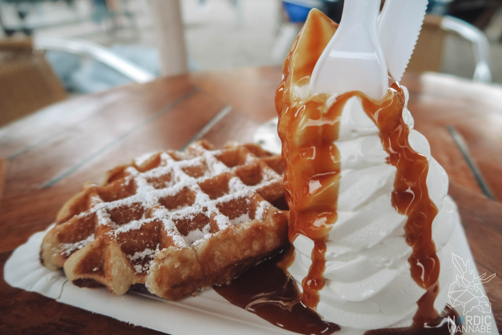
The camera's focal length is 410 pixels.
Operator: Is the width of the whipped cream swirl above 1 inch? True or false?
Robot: true
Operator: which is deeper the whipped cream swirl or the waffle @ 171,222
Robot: the waffle
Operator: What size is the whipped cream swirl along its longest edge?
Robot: 3.8 inches
